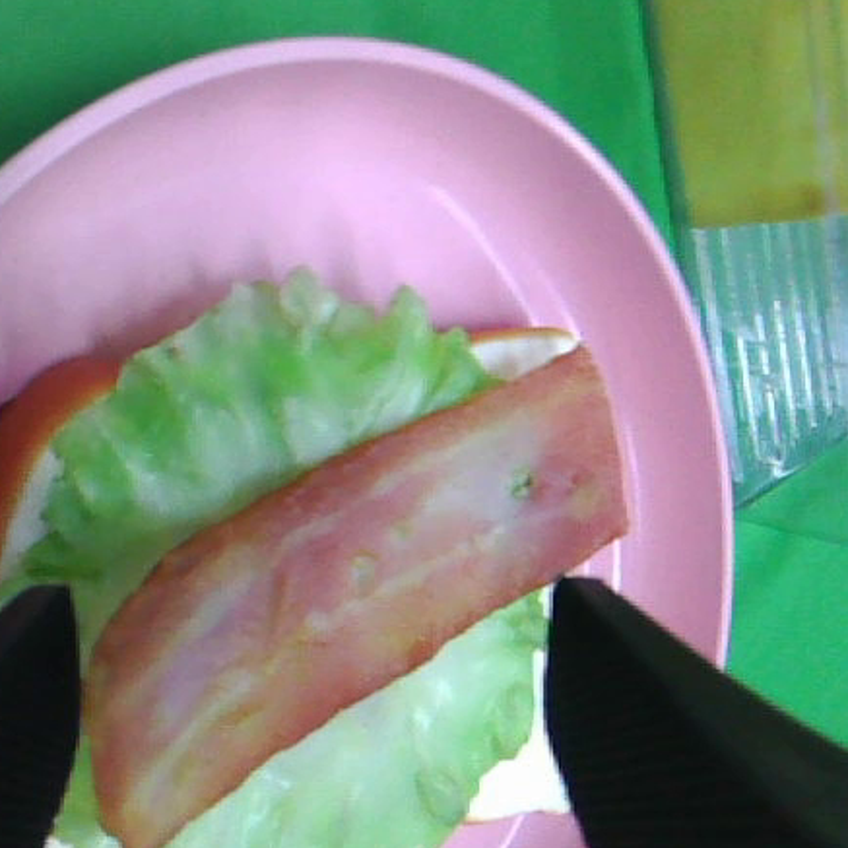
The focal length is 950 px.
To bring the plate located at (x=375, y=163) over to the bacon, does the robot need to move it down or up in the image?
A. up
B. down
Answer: B
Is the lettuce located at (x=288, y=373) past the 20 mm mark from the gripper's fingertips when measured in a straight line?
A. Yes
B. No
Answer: A
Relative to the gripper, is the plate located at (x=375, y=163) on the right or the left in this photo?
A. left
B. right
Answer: B
